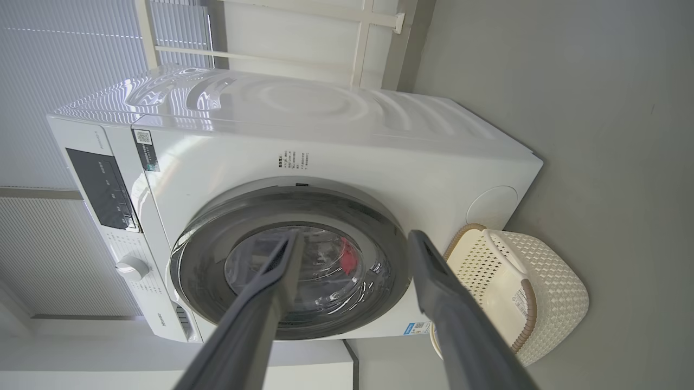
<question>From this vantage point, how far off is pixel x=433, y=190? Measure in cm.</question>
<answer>about 49.1 cm</answer>
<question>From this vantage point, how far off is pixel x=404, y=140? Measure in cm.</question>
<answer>about 46.8 cm</answer>
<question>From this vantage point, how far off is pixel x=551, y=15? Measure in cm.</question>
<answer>about 49.9 cm</answer>
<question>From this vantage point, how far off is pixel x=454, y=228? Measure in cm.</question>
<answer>about 55.9 cm</answer>
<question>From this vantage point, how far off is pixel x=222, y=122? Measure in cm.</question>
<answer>about 41.6 cm</answer>
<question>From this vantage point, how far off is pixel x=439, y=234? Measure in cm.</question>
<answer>about 56.3 cm</answer>
